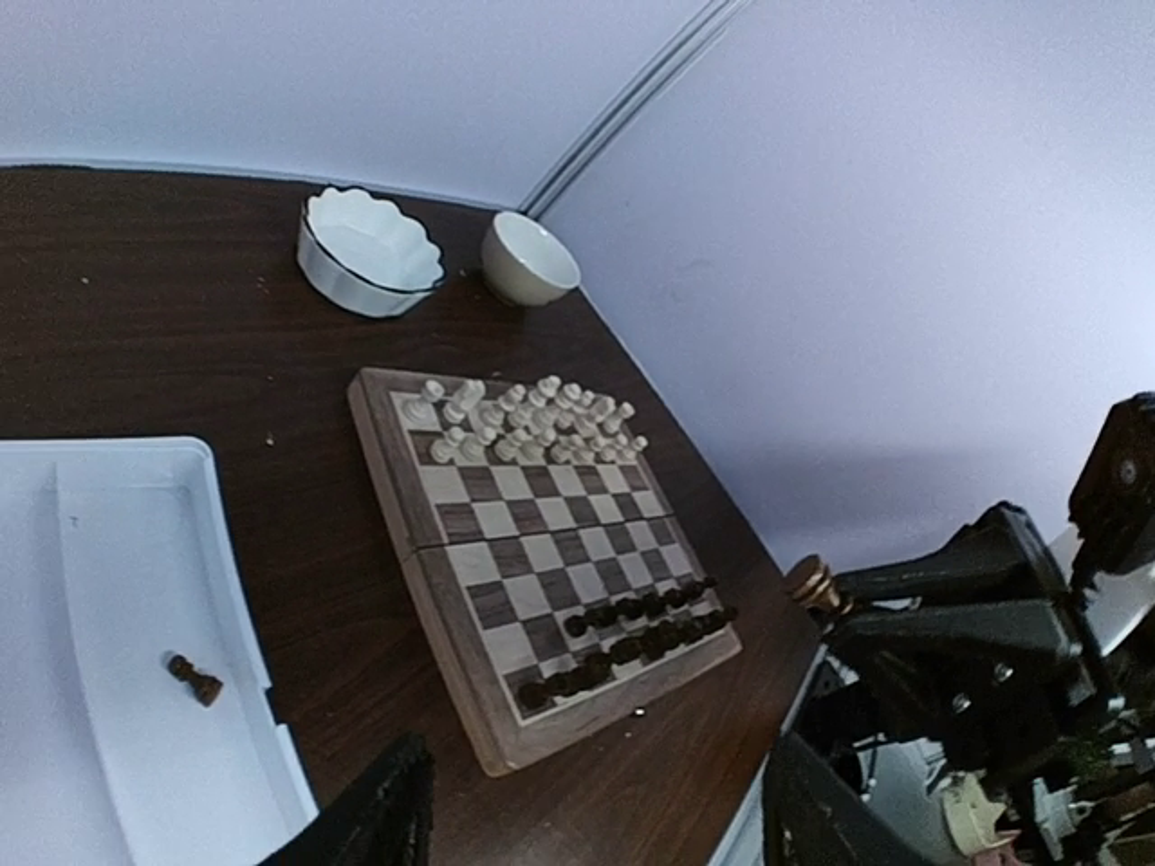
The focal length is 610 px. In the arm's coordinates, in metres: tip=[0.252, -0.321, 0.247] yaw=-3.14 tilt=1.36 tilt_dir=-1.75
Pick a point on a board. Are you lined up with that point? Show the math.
Board: at (511, 549)
Spot straight below the gripper: (268, 859)
Offset right in the image ≈ 0.092 m
Offset up in the image ≈ 0.231 m
Image right, in the arm's axes = (cos(yaw), sin(yaw)) = (cos(-3.14), sin(-3.14)) = (-1.000, -0.002)
Image up, in the arm's axes = (-sin(yaw), cos(yaw)) = (0.002, -1.000)
Move = offset right × image right + offset up × image up = 0.092 × (-1.000, -0.002) + 0.231 × (0.002, -1.000) = (-0.092, -0.231) m
New position = tip + move = (0.252, -0.321) + (-0.092, -0.231) = (0.160, -0.552) m
Distance to move = √((-0.092)² + (-0.231)²) = 0.249 m
Lined up (within 0.02 m)? 0.249 ≥ 0.02, so no
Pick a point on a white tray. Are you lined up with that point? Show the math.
White tray: at (121, 771)
Spot straight below the gripper: (268, 859)
Offset right in the image ≈ -0.077 m
Offset up in the image ≈ 0.012 m
Image right, in the arm's axes = (cos(yaw), sin(yaw)) = (cos(-3.14), sin(-3.14)) = (-1.000, -0.002)
Image up, in the arm's axes = (-sin(yaw), cos(yaw)) = (0.002, -1.000)
Move = offset right × image right + offset up × image up = -0.077 × (-1.000, -0.002) + 0.012 × (0.002, -1.000) = (0.077, -0.012) m
New position = tip + move = (0.252, -0.321) + (0.077, -0.012) = (0.329, -0.333) m
Distance to move = √(0.077² + (-0.012)²) = 0.078 m
Lined up (within 0.02 m)? 0.078 ≥ 0.02, so no
